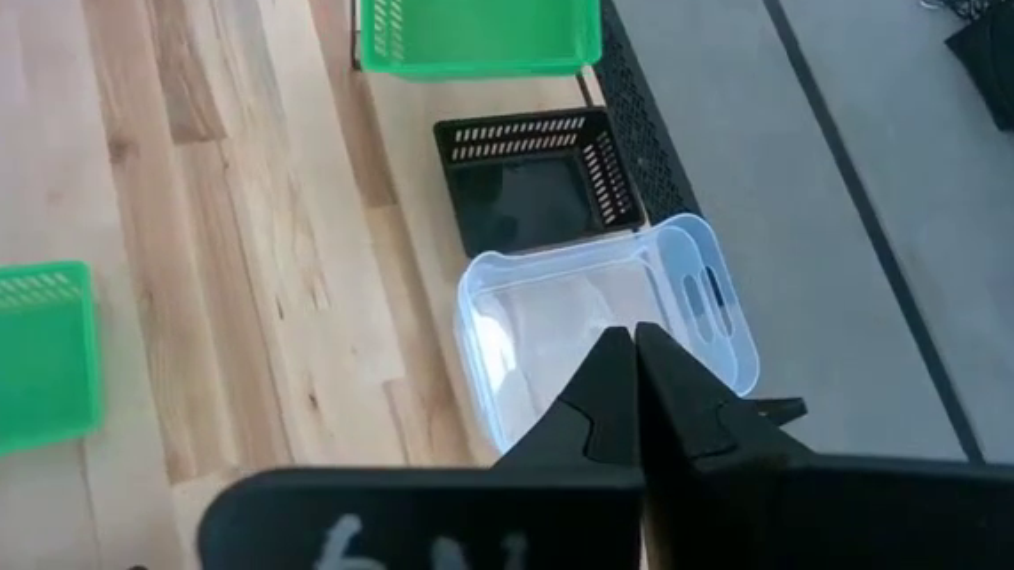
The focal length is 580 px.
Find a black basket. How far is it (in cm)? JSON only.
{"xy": [542, 189], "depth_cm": 52.6}
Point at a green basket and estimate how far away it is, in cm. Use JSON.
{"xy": [45, 332], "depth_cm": 40.2}
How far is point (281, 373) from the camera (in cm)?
44.7
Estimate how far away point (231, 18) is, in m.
0.52
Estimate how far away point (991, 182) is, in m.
2.17
